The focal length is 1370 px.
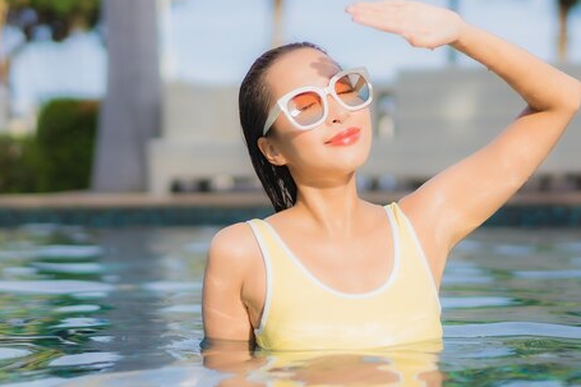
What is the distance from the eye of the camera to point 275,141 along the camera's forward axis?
3.37 meters

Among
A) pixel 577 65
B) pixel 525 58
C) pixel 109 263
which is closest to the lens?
pixel 525 58

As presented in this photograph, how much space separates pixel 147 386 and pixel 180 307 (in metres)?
2.12

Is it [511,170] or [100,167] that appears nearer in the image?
[511,170]

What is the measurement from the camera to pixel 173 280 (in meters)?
6.66

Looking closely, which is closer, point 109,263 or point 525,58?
point 525,58

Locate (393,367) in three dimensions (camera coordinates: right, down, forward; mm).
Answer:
(251, 421, 3331)

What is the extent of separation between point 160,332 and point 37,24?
3655cm

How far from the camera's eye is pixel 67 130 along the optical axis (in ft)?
54.1

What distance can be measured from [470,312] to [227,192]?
29.9 ft

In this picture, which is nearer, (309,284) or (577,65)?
(309,284)

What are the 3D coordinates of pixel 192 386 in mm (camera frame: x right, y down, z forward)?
(-237, 465, 3313)

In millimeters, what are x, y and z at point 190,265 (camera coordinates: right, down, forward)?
(-540, 388, 7445)

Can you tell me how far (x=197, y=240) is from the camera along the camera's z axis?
9323 millimetres

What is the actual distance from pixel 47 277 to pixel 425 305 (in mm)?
3680

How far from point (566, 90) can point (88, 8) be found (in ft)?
118

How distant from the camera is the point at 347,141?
3259 mm

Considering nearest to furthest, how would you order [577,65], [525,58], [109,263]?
[525,58]
[109,263]
[577,65]

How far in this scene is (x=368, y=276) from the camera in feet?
11.2

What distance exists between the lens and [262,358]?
3.46m

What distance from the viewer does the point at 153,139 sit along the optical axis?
14376mm

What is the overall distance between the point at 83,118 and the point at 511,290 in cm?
1095

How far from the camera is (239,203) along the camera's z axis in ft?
36.5
